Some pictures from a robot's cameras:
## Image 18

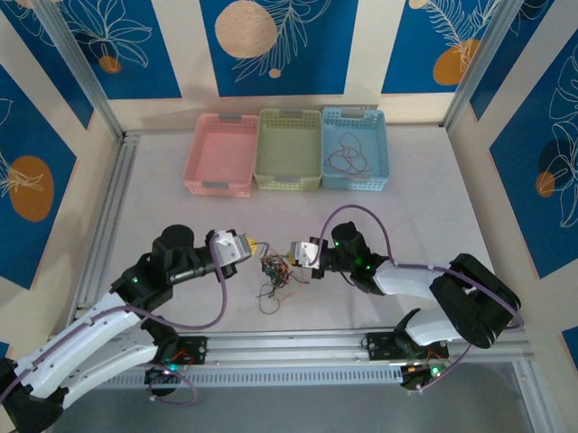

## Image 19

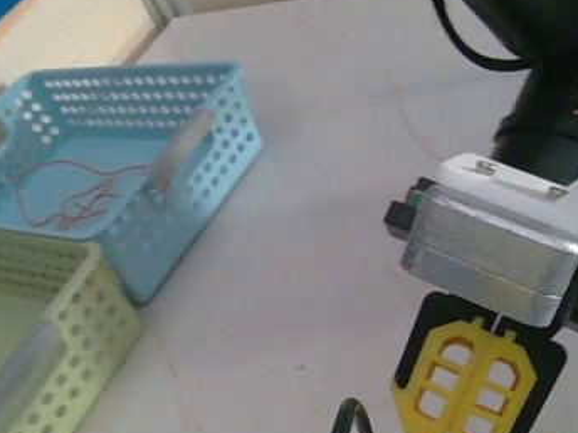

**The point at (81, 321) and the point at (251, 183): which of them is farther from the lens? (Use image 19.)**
The point at (251, 183) is further away.

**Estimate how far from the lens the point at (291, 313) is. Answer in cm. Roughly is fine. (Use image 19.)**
It's about 45 cm away.

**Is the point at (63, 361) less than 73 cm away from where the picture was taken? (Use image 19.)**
yes

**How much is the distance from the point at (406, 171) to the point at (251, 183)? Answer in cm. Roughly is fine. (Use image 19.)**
About 14 cm apart.

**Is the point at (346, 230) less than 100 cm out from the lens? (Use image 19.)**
yes

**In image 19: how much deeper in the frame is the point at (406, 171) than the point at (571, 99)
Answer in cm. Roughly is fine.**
My estimate is 29 cm.

